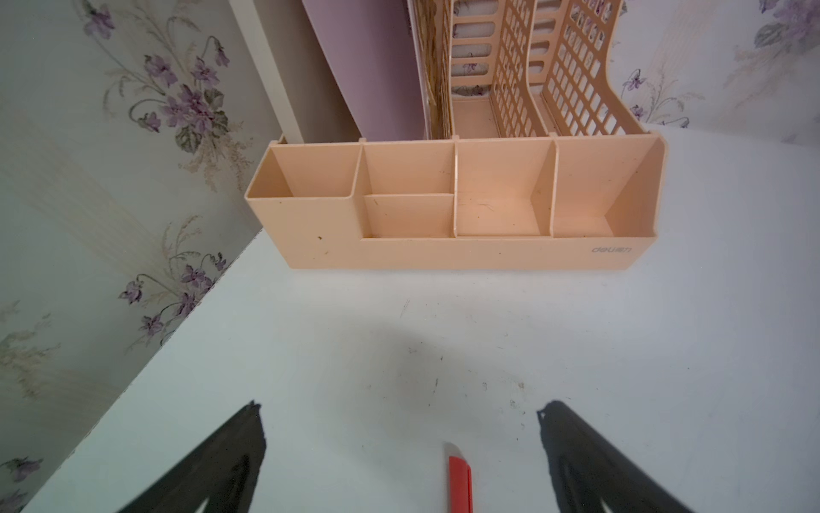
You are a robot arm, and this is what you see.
> What's the hand-relative offset to the red-capped pen at 459,484 (centimetres)? Round it. Don't use digits.
right three centimetres, down eleven centimetres, forward four centimetres
> What three-part shift, in the hand's frame, reaches the peach file organizer at 443,213 (centimetres)? Round it. Don't use digits.
right three centimetres, up zero centimetres, forward eighteen centimetres
